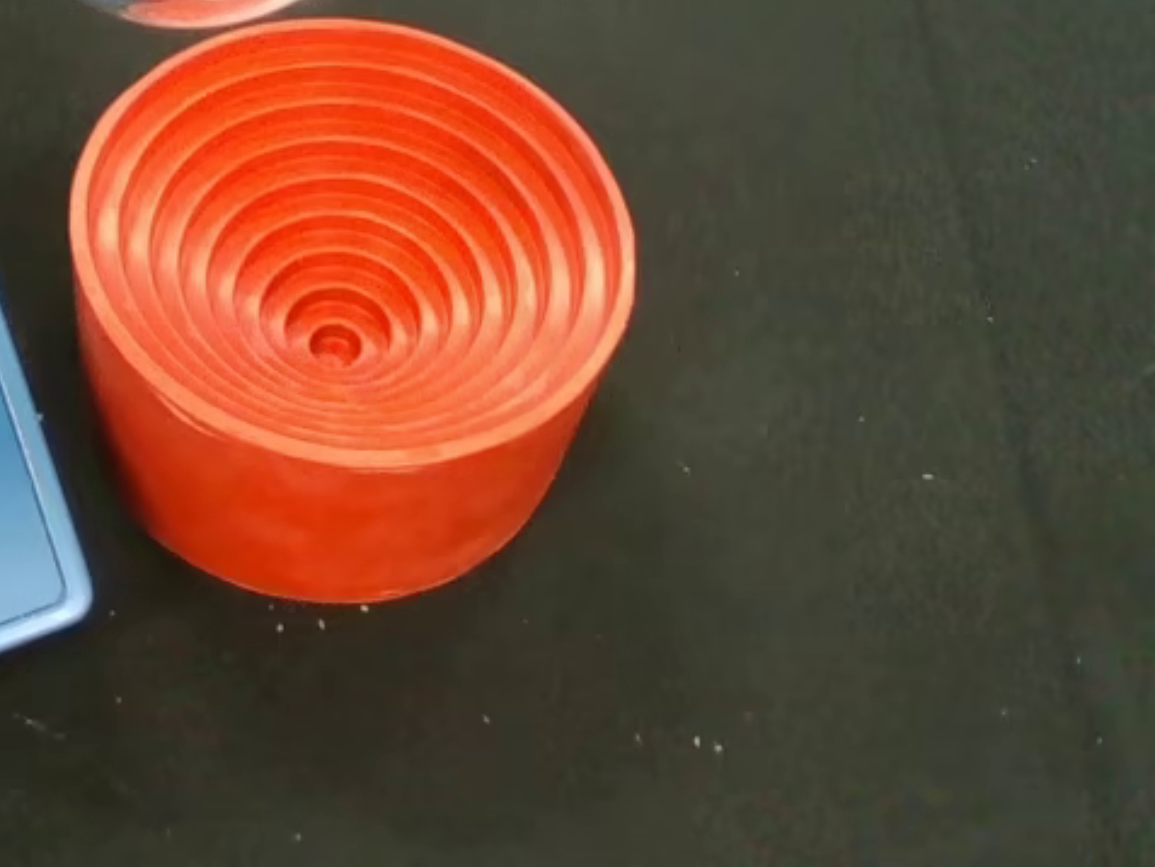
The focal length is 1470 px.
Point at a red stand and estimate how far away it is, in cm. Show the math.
Position in the image: (345, 301)
Opposite edges: (352, 23), (352, 601)
Apparent size = 601 - 23 = 578 px
True size ≈ 10.7 cm
Depth = focal length · true size / apparent size = 1470 · 10.7 / 578 = 27.2 cm
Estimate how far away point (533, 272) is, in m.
0.26
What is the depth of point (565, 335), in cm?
24.9
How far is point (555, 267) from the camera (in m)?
0.26
